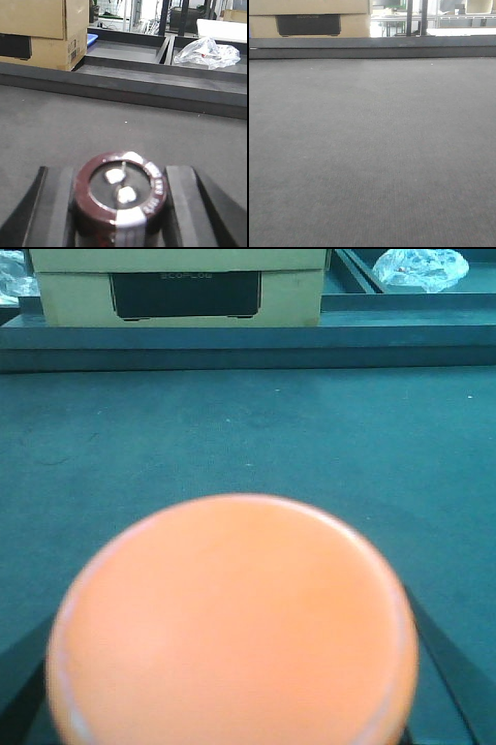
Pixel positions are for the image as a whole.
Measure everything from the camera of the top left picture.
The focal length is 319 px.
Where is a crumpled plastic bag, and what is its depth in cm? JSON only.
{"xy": [206, 53], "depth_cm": 157.4}
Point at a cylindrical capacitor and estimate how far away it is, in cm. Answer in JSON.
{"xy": [119, 199], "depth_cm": 9.5}
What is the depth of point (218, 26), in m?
2.220
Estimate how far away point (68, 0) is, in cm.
91.1
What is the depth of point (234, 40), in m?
1.877
